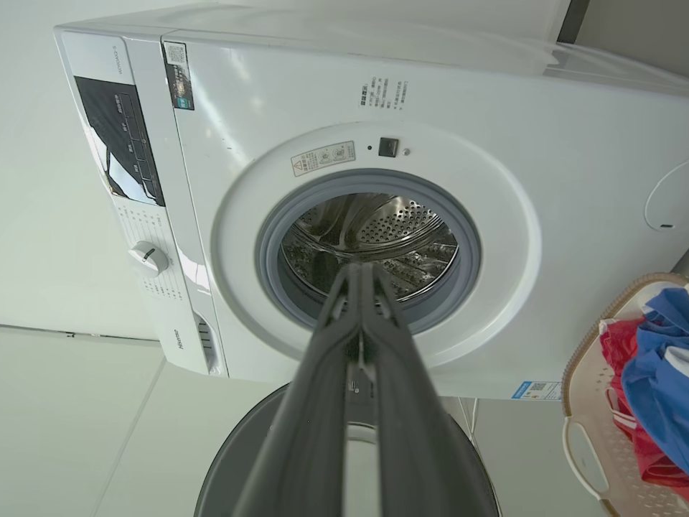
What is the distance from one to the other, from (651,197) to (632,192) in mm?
30

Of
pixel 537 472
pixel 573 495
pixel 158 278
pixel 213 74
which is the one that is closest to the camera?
pixel 213 74

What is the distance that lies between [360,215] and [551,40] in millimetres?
623

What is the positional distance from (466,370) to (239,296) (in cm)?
44.3

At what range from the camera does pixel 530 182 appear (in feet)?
1.40

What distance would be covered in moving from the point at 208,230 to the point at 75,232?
979 mm

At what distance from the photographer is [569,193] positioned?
1.419 ft

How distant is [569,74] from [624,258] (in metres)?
0.28

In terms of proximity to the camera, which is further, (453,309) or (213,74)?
(453,309)

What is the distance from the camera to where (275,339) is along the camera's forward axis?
664 millimetres

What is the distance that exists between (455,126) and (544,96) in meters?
0.10

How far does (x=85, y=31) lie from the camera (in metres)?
0.35

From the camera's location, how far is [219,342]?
0.65m

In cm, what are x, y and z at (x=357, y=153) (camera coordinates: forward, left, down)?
(43.3, -1.5, -12.9)

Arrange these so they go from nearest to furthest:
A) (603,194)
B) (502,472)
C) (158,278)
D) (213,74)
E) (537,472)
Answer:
(213,74) < (603,194) < (158,278) < (537,472) < (502,472)

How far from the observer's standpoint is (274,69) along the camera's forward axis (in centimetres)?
36.0

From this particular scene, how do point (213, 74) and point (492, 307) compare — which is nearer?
point (213, 74)

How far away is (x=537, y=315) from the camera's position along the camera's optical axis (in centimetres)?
57.3

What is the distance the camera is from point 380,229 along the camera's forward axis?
2.984 feet

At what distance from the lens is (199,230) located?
495 mm

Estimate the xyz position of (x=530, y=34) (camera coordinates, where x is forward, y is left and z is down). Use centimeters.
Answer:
(81.2, -44.0, -53.2)

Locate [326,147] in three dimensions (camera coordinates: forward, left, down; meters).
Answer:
(0.428, 0.023, -0.134)

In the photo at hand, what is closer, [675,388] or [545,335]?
[675,388]
